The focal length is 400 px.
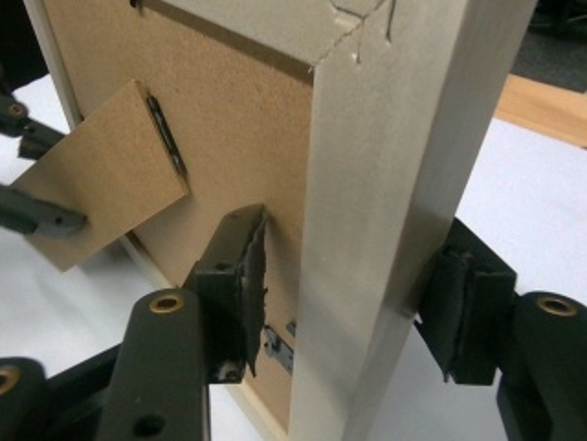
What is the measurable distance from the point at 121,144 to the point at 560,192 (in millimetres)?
266

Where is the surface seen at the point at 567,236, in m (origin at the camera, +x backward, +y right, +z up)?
(-0.239, 0.166, -0.009)

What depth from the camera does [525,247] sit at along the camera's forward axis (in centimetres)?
23.8

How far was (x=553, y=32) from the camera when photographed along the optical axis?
1.545 metres

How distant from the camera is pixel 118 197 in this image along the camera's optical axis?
177 millimetres

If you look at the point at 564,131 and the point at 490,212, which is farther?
the point at 564,131

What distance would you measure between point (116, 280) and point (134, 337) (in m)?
0.229

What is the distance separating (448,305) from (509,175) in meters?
0.238

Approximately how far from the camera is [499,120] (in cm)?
31.4

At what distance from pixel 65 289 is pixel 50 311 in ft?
0.054

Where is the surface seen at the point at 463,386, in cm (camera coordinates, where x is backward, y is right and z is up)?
(-19.3, 8.3, -8.1)

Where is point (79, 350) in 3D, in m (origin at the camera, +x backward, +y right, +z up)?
(-0.237, -0.127, -0.077)

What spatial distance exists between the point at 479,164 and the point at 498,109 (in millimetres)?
102

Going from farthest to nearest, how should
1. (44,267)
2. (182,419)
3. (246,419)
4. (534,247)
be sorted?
(44,267) > (534,247) > (246,419) > (182,419)

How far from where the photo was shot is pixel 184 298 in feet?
0.224

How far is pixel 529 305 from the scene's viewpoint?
0.066 metres

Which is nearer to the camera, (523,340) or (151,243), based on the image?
(523,340)

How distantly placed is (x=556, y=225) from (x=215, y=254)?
245mm

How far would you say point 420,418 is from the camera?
18.7cm

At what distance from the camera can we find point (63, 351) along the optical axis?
0.237 m

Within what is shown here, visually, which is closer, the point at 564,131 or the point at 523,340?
the point at 523,340

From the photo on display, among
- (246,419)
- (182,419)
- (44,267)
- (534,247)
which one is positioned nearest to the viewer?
(182,419)

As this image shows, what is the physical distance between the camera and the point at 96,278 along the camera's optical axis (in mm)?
270
